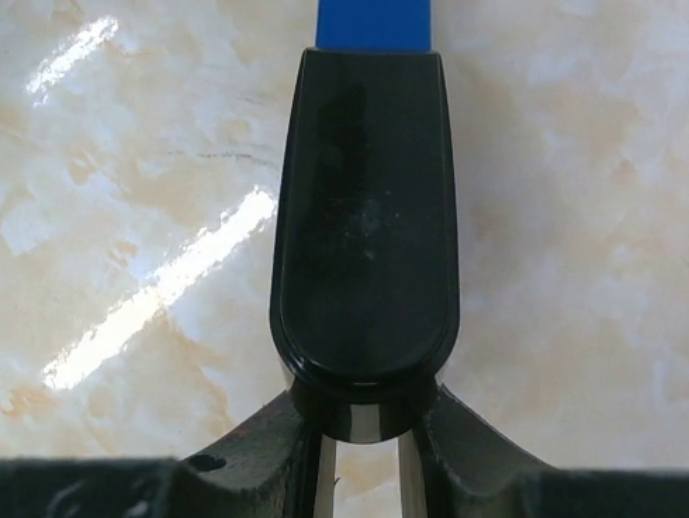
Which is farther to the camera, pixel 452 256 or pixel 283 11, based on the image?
pixel 283 11

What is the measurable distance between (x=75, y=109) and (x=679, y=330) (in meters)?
0.214

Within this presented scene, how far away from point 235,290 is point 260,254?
1.4 centimetres

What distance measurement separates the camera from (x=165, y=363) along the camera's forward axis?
0.596 feet

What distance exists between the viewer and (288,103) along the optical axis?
17.8 centimetres

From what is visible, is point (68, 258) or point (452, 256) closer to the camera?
point (452, 256)

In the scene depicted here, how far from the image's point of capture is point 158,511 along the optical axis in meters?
0.032

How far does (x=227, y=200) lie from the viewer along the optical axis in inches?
7.06

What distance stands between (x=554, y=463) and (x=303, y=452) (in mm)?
139

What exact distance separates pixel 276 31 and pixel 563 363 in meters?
0.145

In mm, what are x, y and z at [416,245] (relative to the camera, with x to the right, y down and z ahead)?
(12, -2, 88)

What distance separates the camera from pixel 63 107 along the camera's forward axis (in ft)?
0.579

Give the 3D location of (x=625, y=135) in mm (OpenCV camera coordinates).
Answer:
(95, -42, 181)

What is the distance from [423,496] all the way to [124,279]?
134 mm

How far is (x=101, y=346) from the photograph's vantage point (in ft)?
0.593

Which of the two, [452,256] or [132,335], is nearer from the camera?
[452,256]

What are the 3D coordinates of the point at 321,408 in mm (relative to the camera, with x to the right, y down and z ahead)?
(-4, 24, 88)

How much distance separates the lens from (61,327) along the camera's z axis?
0.180 metres

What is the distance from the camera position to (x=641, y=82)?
0.591 feet

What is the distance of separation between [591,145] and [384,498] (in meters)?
0.139

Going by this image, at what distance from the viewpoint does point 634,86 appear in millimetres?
180
